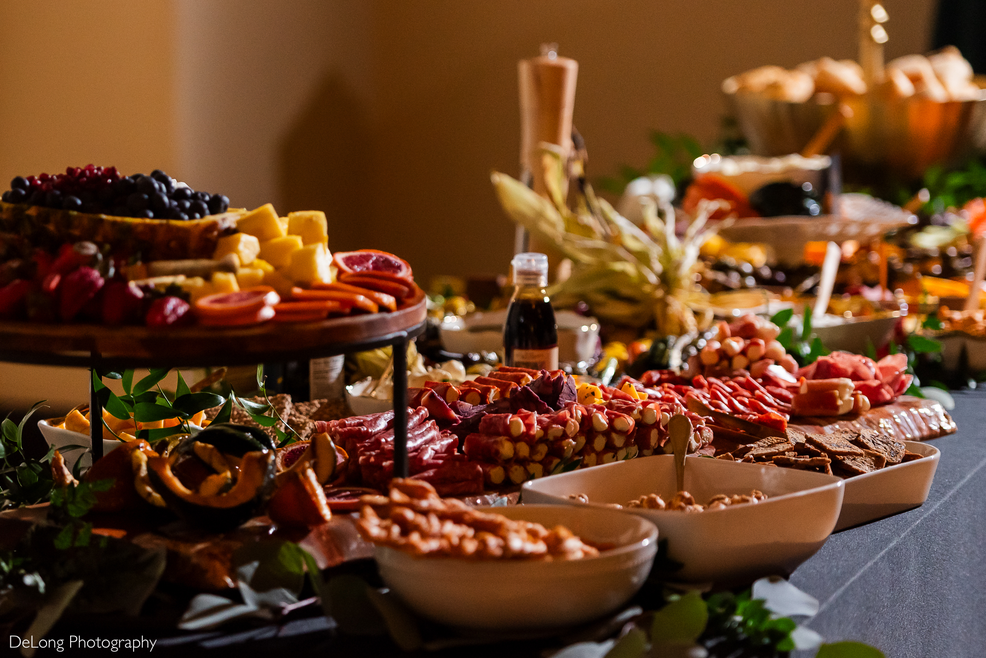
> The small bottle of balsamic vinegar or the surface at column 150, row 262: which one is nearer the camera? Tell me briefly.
The closer one is the surface at column 150, row 262.
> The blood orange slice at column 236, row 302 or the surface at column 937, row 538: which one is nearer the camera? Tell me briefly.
The closer one is the blood orange slice at column 236, row 302.
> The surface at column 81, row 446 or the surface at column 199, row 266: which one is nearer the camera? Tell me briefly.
The closer one is the surface at column 199, row 266.
